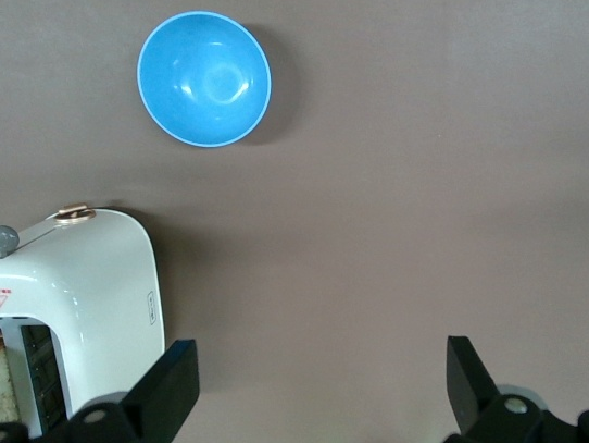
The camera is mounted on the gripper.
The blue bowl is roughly 13.5 cm across.
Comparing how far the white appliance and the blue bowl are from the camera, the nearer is the white appliance.
